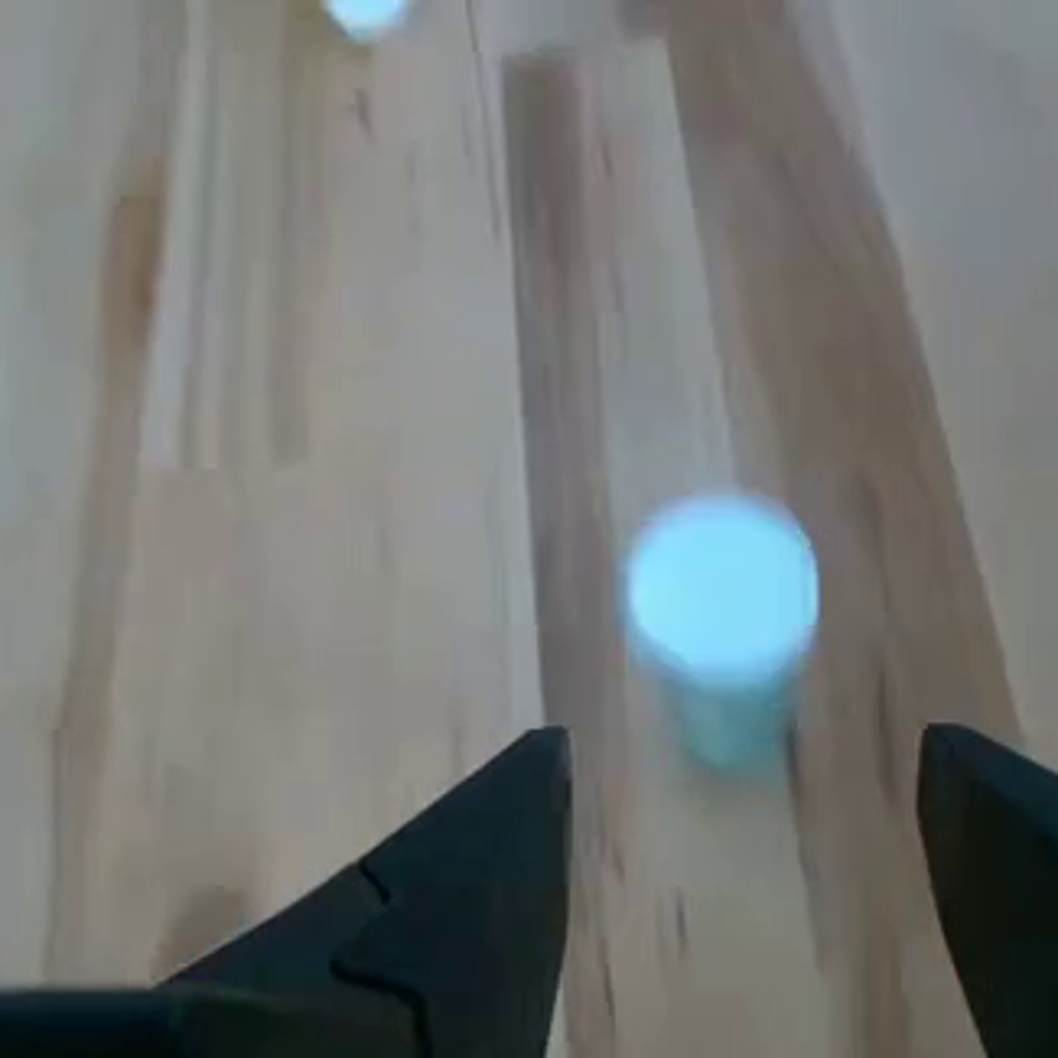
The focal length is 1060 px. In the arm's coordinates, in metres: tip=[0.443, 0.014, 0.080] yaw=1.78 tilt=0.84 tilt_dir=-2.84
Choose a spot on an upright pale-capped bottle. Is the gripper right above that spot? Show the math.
Upright pale-capped bottle: at (727, 620)
Going straight down, the gripper lands at: (771, 915)
Offset right in the image ≈ -0.003 m
Offset up in the image ≈ 0.028 m
Image right, in the arm's axes = (cos(yaw), sin(yaw)) = (cos(1.78), sin(1.78)) = (-0.208, 0.978)
Image up, in the arm's axes = (-sin(yaw), cos(yaw)) = (-0.978, -0.208)
Move = offset right × image right + offset up × image up = -0.003 × (-0.208, 0.978) + 0.028 × (-0.978, -0.208) = (-0.027, -0.009) m
New position = tip + move = (0.443, 0.014) + (-0.027, -0.009) = (0.416, 0.005) m
Length of the move = √((-0.027)² + (-0.009)²) = 0.028 m
Lined up (within 0.02 m)? 0.028 ≥ 0.02, so no
